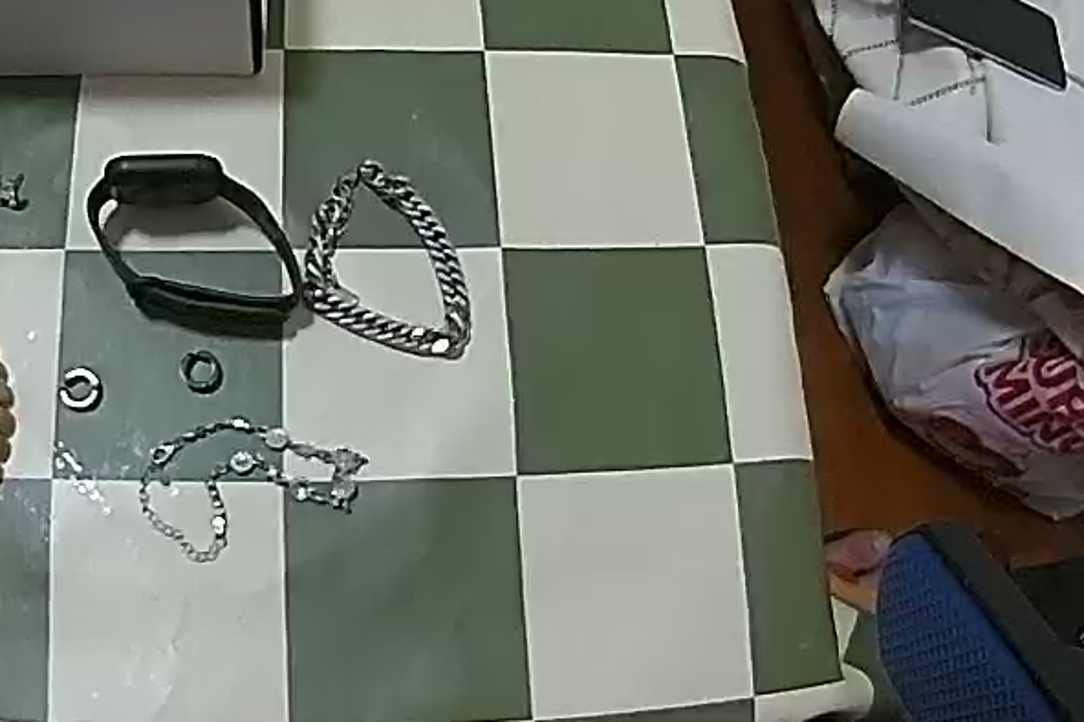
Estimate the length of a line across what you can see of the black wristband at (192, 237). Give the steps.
Real span ≈ 5.1 cm
Opposite edges: (192, 154), (192, 319)
Apparent span = 319 − 154 = 165 px
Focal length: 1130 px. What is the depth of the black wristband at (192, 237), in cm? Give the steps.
Depth = focal length × real span / apparent span = 1130 × 5.1 / 165 = 34.9 cm
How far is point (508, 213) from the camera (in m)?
0.380
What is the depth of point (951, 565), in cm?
9.4
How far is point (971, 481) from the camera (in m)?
0.775
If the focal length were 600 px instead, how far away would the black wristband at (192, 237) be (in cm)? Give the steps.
Depth = focal length × real span / apparent span = 600 × 5.1 / 165 = 18.5 cm
